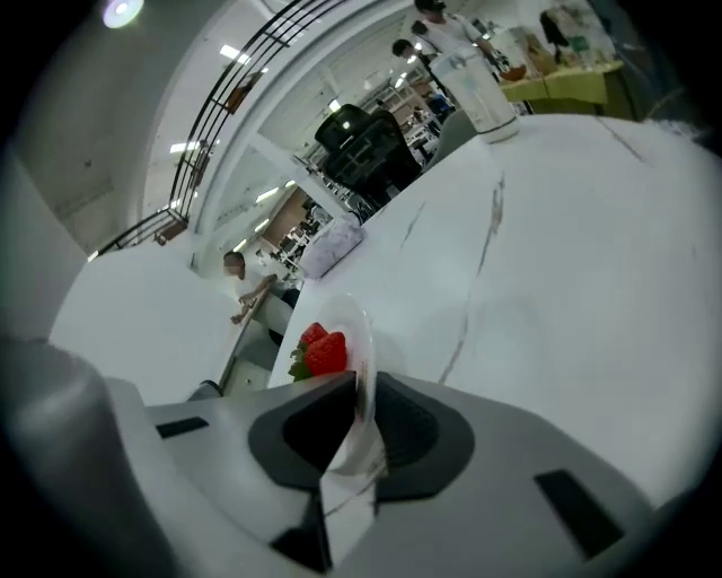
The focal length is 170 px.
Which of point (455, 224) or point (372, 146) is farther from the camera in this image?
point (372, 146)

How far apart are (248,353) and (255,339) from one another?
17.4cm

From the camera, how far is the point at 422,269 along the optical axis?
0.172 meters

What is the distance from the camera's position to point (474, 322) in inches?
4.01

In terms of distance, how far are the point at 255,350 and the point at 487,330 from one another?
1.811 meters

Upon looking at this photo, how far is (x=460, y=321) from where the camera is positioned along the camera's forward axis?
11.0 centimetres

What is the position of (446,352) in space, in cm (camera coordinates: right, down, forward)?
(5.4, 4.2, 10.4)

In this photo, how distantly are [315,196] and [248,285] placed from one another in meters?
1.757

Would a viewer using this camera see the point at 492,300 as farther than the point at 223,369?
No

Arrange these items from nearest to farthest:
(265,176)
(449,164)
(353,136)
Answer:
(449,164) → (353,136) → (265,176)

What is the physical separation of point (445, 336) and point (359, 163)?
1.080 m

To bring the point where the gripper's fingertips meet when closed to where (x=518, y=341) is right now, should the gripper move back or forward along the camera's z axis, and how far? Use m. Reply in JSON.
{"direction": "back", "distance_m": 0.032}

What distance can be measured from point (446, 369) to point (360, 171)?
1120mm

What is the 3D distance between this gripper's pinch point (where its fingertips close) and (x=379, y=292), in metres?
0.109

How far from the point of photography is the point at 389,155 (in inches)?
32.19

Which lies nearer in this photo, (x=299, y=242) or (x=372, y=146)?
(x=372, y=146)

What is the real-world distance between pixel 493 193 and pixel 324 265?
337 millimetres

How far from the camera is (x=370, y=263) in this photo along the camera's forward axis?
26.6 cm

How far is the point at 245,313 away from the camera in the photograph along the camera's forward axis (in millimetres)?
1307

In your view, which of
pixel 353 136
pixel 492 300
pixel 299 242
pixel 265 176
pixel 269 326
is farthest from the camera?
pixel 299 242

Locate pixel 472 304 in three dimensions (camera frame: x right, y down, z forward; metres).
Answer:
(0.077, 0.010, 0.111)

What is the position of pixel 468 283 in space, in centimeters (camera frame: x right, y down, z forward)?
(8.1, -0.5, 12.2)

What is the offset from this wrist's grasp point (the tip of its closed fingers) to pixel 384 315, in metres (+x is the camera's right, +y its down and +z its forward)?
(0.026, -0.027, 0.065)

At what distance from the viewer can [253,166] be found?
2518 mm

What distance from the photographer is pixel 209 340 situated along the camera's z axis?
3.786ft

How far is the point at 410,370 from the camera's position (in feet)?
0.376

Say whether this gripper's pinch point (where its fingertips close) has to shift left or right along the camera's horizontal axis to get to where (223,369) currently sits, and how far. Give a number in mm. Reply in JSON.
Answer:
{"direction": "left", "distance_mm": 764}
